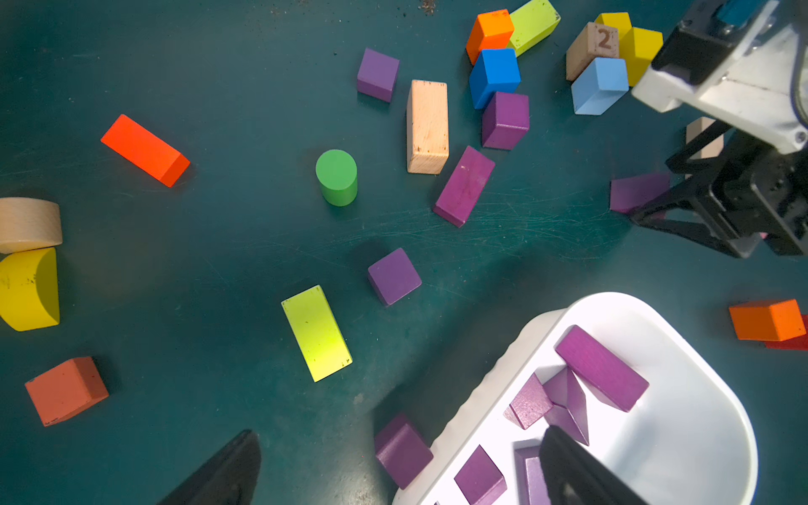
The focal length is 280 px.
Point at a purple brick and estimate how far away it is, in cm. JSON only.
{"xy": [461, 193], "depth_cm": 23.1}
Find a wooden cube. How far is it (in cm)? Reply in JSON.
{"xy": [427, 102], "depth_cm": 22.0}
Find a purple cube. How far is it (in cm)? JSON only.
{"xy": [506, 118], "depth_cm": 22.7}
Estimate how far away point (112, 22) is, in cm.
22.6
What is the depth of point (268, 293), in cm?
21.6
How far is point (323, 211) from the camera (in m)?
0.23
